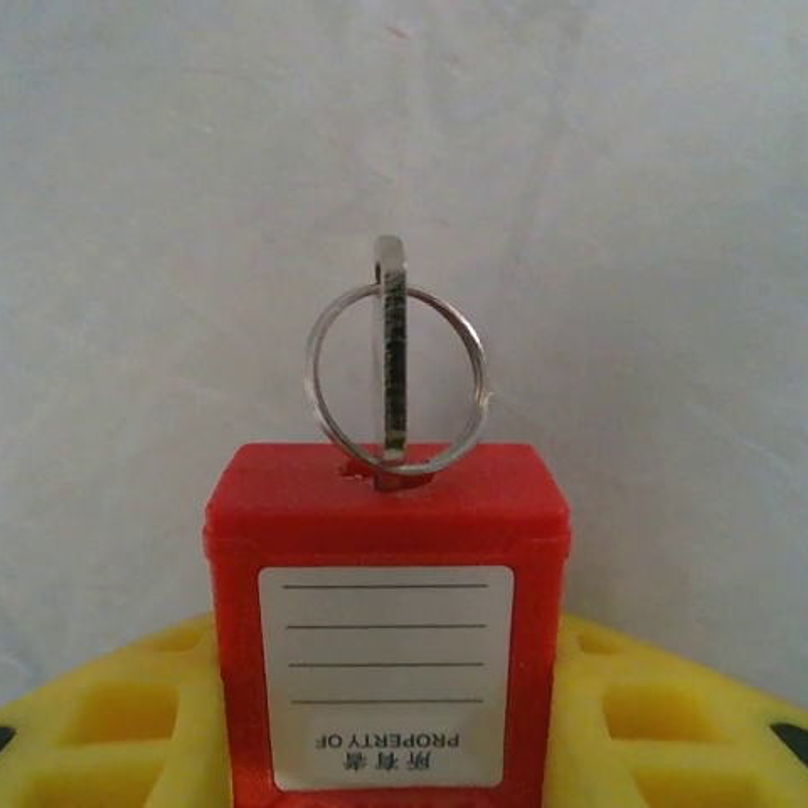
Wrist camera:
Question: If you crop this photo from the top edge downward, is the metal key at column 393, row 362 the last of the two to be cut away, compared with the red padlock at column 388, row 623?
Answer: No

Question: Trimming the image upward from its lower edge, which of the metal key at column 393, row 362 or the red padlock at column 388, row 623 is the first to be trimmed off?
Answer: The red padlock

